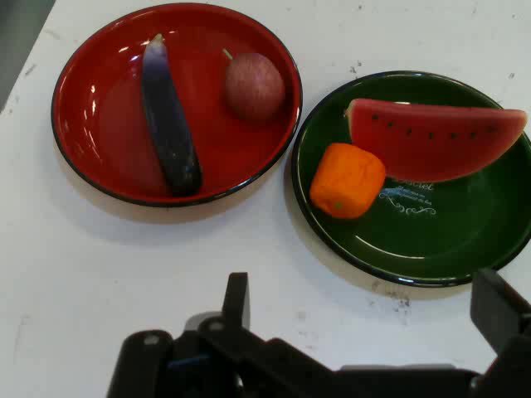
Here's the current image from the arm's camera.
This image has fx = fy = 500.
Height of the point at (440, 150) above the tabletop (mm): 45
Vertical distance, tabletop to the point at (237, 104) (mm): 38
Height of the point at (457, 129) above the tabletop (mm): 64
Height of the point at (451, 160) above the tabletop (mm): 35
